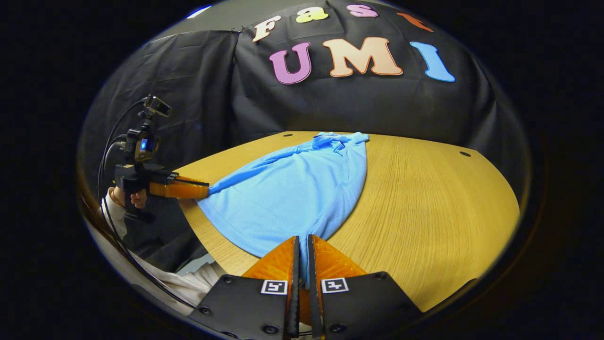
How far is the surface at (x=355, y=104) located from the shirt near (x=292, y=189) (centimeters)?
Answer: 62.4 cm
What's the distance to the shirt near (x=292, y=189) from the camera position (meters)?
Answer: 0.265 m
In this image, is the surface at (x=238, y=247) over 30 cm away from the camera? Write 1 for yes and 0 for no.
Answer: 0
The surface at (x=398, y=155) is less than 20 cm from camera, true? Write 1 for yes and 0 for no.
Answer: 0
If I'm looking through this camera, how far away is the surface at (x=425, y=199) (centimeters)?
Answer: 18.0 cm
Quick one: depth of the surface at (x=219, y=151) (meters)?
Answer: 0.926 m
